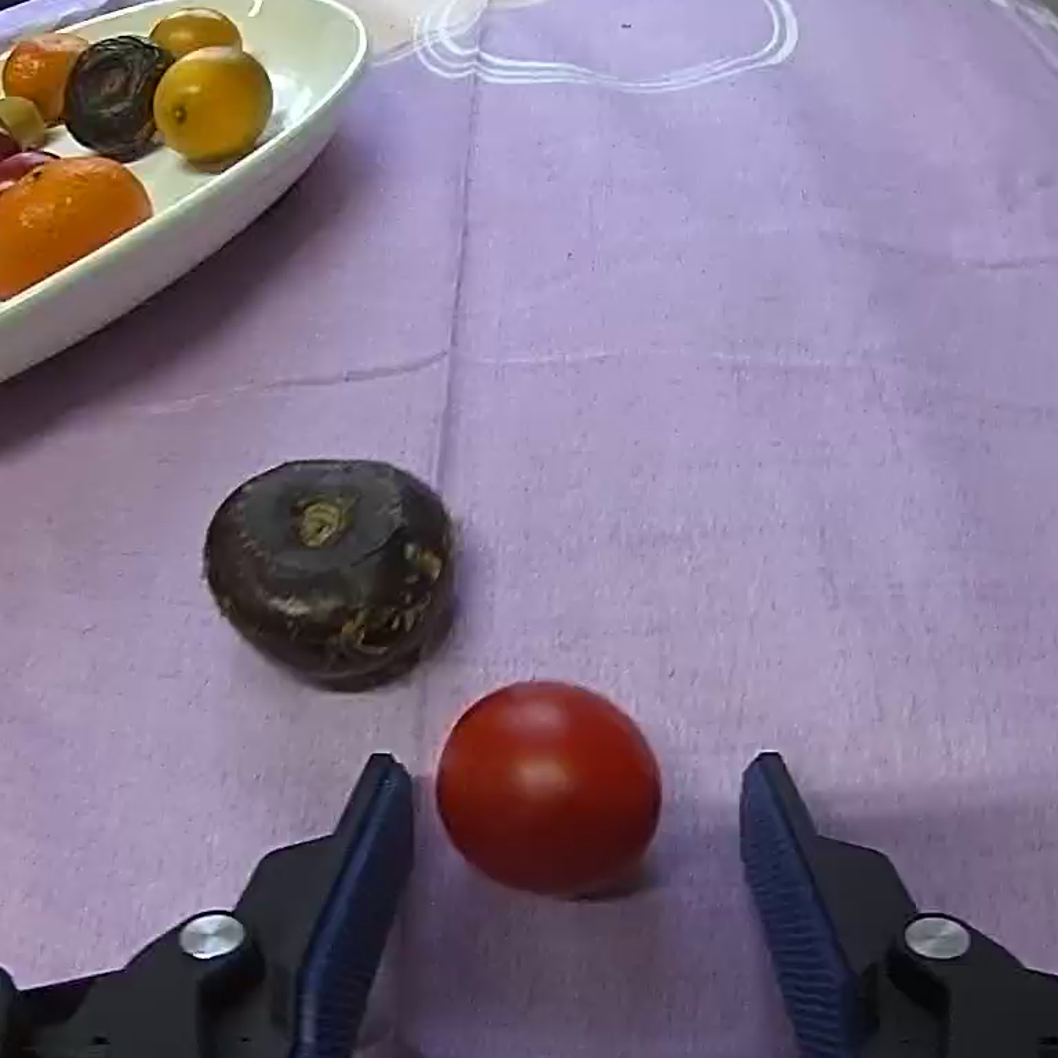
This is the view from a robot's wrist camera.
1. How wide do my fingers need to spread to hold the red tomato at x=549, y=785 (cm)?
Around 3.0 centimetres.
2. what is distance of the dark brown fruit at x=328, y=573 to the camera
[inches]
Around 5.0 inches.
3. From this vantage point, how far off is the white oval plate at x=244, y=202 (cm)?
Around 17.8 centimetres.
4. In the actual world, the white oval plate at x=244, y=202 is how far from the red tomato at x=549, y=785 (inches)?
Around 6.1 inches.
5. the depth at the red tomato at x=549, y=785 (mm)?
Around 102 millimetres.
